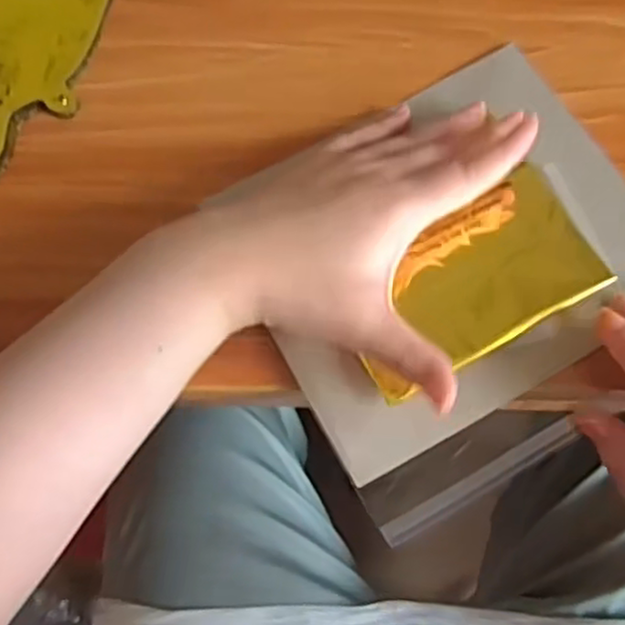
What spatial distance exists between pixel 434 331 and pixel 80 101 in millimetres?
230

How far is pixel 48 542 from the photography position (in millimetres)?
314

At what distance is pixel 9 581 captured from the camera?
306mm

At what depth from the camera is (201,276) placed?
0.297 meters

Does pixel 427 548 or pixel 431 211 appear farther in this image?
pixel 427 548

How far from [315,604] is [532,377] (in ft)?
0.917

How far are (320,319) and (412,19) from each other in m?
0.204

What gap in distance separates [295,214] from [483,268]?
0.328ft

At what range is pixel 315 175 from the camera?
32.7 cm

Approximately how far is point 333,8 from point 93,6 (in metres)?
0.138

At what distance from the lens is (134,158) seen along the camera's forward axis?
14.94 inches

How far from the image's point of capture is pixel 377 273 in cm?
30.2

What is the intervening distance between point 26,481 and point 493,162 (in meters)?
0.239

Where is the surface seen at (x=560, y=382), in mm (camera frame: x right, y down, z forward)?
(116, 32, 323)

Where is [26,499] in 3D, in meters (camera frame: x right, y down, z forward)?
(-0.113, 0.074, 0.296)

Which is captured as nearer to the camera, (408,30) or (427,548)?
(408,30)

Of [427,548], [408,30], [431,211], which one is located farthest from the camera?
[427,548]

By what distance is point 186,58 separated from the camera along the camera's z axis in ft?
1.308

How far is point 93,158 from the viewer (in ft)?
1.250

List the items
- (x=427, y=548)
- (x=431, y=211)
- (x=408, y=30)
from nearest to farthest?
(x=431, y=211), (x=408, y=30), (x=427, y=548)

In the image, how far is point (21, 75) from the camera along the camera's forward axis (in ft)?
1.303

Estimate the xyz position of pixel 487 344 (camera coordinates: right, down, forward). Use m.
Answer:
(0.082, 0.014, 0.324)
